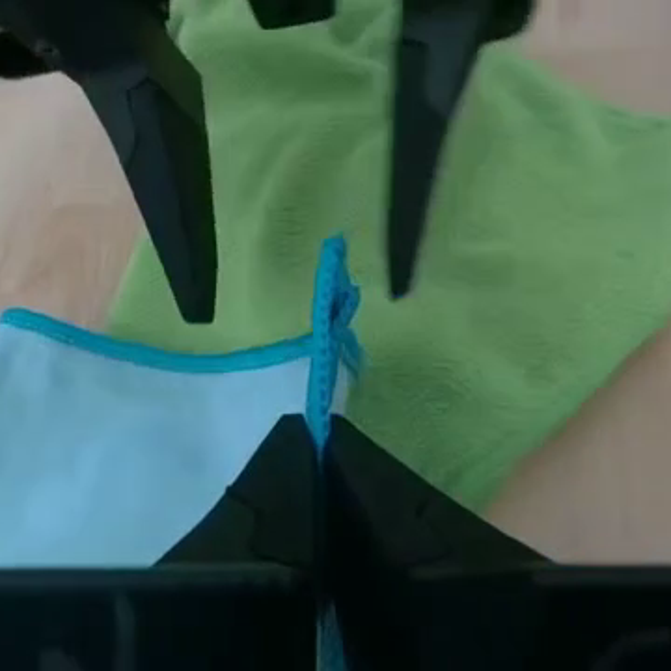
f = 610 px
To center the gripper on the green towel at (552, 222), go left or right? Use a full sentence.
Answer: To bring the tool in line with the green towel at (552, 222), nudge it right.
on the wrist cam picture how far up or down is the green towel at (552, 222) from where the fingers aim
Use a full sentence.
Answer: In the eye-in-hand camera, the up/down gap between the gripper's aim and the green towel at (552, 222) is 2.8 cm up.
